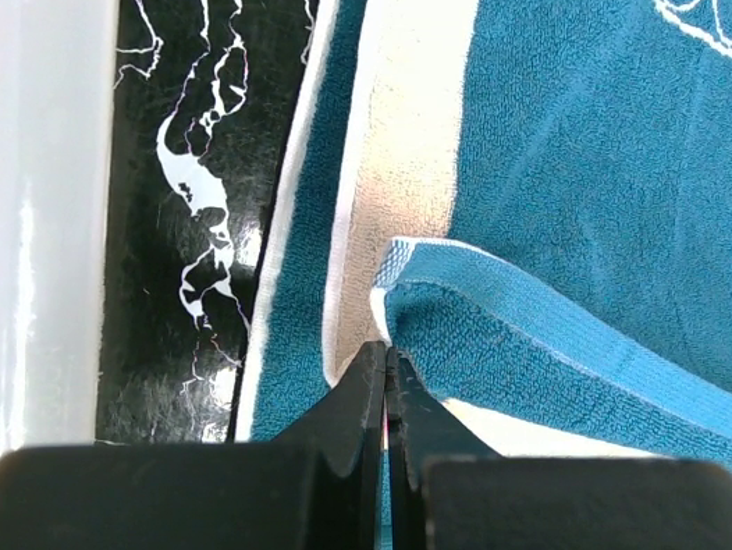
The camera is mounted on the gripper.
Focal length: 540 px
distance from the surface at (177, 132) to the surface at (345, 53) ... 66 mm
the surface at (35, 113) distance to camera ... 79 mm
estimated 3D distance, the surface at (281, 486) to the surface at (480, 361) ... 140 mm
